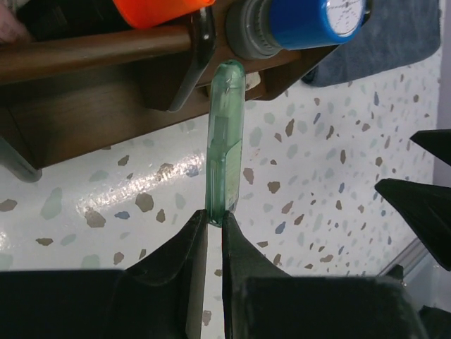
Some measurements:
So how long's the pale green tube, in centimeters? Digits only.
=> 7.7
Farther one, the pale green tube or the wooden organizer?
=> wooden organizer
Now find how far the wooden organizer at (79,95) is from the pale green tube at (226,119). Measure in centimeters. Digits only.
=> 9.4
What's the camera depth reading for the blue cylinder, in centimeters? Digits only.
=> 11.1
